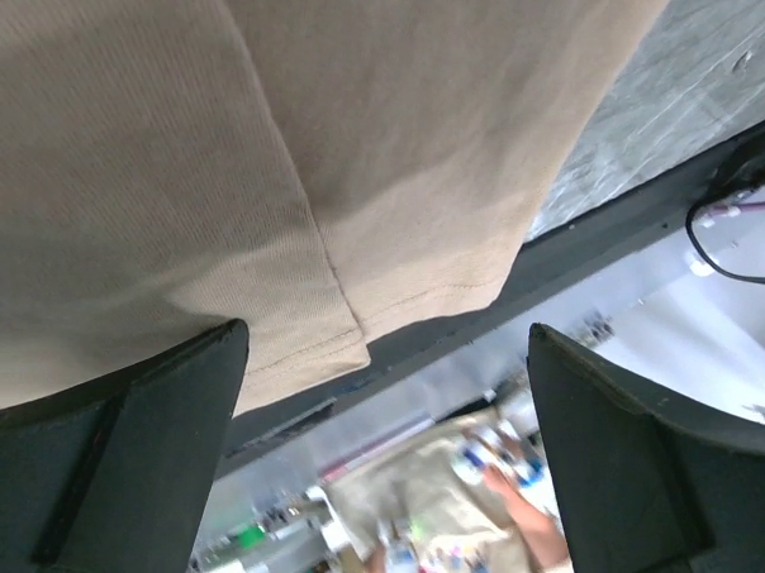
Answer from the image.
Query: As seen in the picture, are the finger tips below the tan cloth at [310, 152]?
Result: Yes.
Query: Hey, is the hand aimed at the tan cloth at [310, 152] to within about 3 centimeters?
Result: No.
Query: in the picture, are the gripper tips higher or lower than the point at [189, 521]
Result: Higher.
